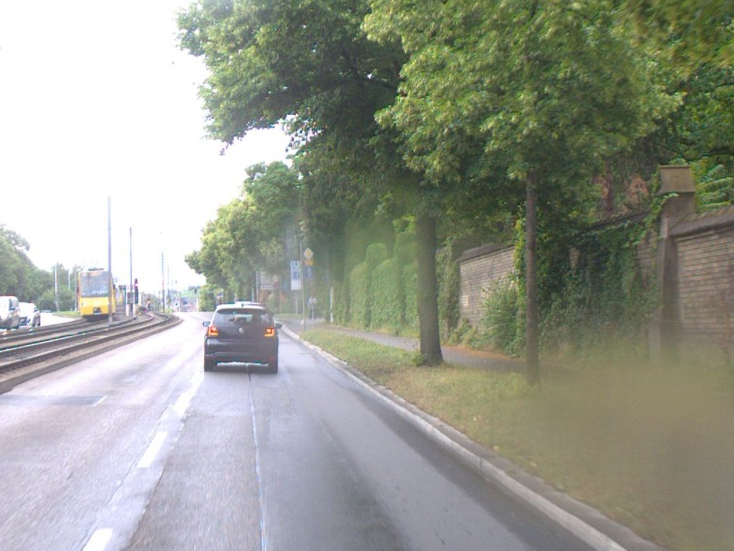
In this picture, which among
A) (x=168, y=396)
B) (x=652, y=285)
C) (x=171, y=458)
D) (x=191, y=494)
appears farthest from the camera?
(x=652, y=285)

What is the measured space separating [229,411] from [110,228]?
5613cm

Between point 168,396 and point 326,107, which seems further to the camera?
point 326,107

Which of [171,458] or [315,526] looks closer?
[315,526]

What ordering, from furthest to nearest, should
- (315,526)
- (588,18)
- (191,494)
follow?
(588,18) > (191,494) > (315,526)

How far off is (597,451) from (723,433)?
59.9 inches

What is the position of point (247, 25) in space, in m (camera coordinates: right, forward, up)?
(-1.93, 19.27, 3.84)

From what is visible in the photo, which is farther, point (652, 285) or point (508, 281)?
point (508, 281)

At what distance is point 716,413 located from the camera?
40.9 feet

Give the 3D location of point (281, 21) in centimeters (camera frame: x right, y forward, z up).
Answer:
(-156, 2191, 442)

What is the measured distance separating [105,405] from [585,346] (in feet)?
32.3

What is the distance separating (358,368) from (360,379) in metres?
2.06

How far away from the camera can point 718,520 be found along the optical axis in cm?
743

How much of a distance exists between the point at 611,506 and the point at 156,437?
5943 mm

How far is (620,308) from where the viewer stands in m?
22.0

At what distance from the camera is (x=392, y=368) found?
22319mm

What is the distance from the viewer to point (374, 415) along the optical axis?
1570 centimetres

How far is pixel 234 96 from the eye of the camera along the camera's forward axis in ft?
73.1

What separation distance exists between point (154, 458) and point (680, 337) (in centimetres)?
1084

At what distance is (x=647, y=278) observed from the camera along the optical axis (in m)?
20.9

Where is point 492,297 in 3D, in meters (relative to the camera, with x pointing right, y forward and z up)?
(3.02, 29.53, -0.52)

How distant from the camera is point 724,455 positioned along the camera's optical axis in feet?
31.8

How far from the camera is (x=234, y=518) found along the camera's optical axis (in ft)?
27.3
